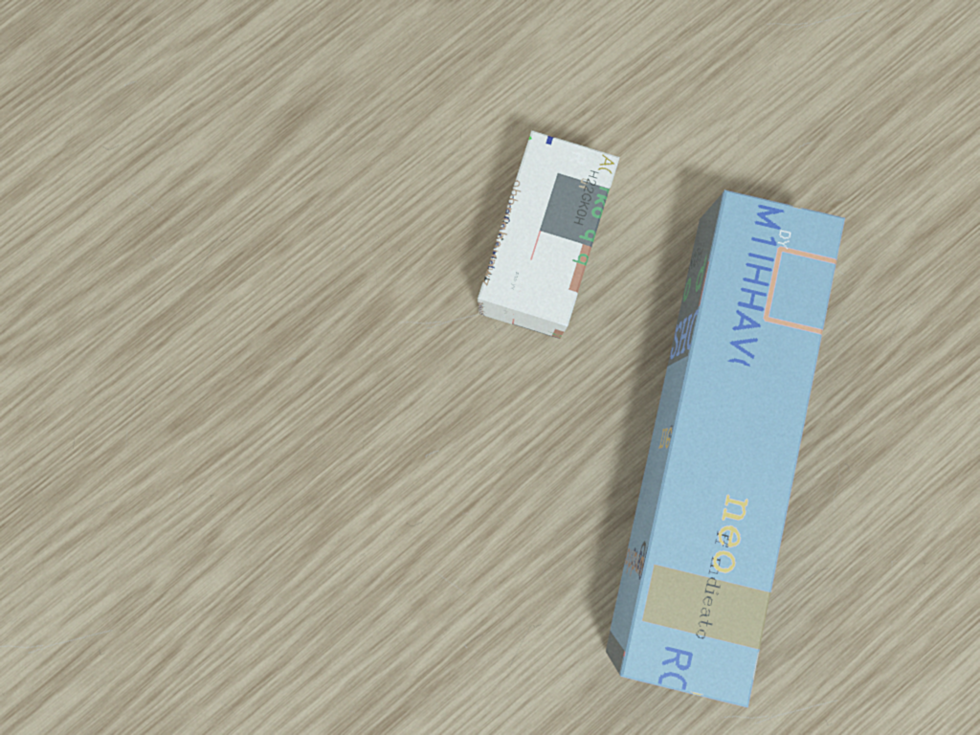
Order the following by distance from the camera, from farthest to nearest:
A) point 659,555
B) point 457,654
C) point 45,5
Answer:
point 45,5
point 457,654
point 659,555

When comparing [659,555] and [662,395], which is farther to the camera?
[662,395]

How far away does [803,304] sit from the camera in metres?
0.30

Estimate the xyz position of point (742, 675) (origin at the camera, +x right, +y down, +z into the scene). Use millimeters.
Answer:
(85, 104, 286)

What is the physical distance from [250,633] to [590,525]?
0.450 feet

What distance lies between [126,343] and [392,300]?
107mm

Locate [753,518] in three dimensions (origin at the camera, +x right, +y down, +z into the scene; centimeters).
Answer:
(9.1, 5.2, 29.2)

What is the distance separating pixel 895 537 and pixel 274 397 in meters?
0.25

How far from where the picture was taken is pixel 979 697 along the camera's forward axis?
0.32 m

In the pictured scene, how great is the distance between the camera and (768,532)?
291 mm

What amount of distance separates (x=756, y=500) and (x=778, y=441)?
0.071 feet

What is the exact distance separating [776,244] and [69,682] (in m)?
0.31

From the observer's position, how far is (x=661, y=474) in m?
0.30

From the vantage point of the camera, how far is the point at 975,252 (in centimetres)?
34.1

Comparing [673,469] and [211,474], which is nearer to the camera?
[673,469]

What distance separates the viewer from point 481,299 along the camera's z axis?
0.30 metres

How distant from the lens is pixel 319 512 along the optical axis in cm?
33.0

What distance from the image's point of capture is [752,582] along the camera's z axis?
0.29 m

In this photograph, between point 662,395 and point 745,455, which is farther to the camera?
point 662,395

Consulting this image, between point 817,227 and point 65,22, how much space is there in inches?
12.27

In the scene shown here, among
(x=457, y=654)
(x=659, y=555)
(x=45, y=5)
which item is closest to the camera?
(x=659, y=555)

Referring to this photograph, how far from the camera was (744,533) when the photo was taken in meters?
0.29

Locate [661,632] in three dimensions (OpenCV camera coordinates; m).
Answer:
(0.058, 0.090, 0.287)
